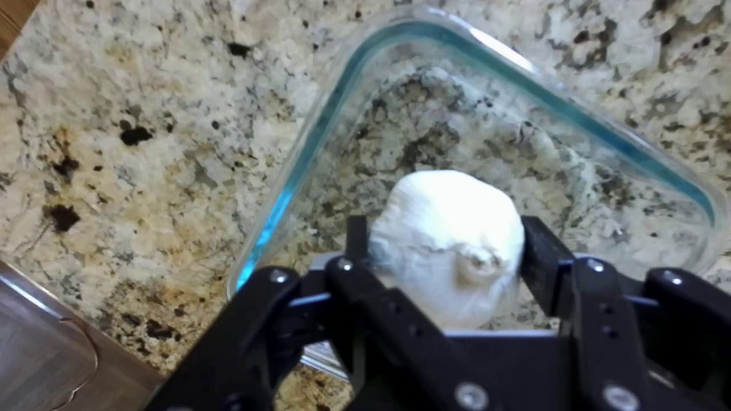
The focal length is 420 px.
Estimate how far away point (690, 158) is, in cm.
21.0
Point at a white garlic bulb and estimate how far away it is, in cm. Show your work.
Pixel: (451, 228)
Edges: (385, 208), (517, 287)
Apparent span = sqrt((517 - 385)^2 + (287 - 208)^2) = 154 px
Physical span ≈ 5.3 cm
Depth = focal length * physical span / apparent span = 420 * 5.3 / 154 = 14.5 cm
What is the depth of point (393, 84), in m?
0.203
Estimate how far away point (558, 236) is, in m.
0.235
